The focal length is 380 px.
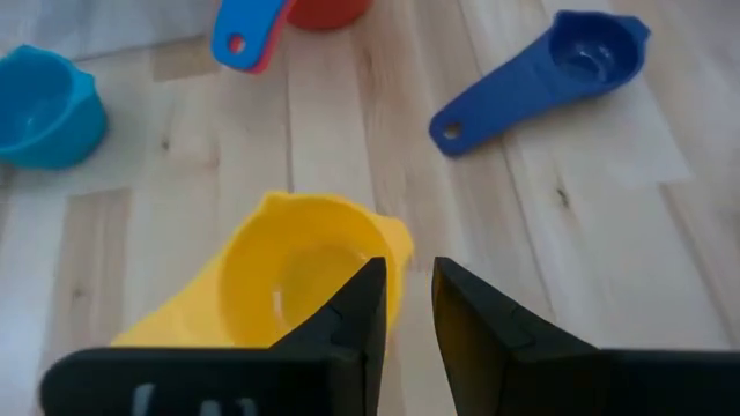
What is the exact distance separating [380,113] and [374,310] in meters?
0.177

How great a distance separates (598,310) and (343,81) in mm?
196

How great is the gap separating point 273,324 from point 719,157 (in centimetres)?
25.9

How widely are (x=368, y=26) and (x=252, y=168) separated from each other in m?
0.128

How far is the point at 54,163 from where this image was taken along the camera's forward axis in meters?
0.221

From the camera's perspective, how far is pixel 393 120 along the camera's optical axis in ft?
0.755

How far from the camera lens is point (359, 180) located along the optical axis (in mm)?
217

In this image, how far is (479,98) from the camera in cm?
21.3

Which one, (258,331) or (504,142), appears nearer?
(258,331)

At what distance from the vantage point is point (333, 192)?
0.215 m

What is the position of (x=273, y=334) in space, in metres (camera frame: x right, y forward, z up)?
(-0.046, 0.169, -0.056)

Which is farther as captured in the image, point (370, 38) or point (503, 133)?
point (370, 38)

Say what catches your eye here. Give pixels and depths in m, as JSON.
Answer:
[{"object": "yellow cup", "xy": [303, 268], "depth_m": 0.190}]

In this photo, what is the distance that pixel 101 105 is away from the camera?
227mm

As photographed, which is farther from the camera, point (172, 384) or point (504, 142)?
point (504, 142)

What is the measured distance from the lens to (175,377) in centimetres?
3.3

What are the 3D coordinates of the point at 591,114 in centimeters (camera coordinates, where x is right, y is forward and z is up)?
(13.0, 22.4, 5.8)

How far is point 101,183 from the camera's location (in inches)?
8.90
